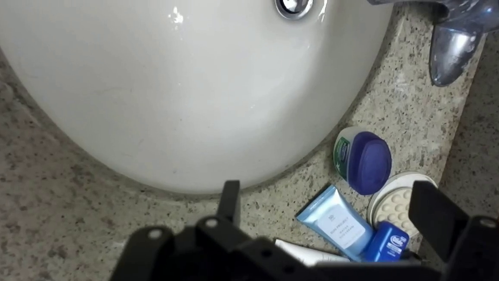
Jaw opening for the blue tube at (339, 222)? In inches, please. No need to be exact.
2 in
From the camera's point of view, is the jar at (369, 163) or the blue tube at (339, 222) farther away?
the blue tube
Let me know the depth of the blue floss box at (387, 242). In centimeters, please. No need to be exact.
34 cm
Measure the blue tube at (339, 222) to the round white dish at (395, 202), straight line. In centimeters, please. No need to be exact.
7 cm
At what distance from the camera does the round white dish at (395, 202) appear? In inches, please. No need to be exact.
14 in
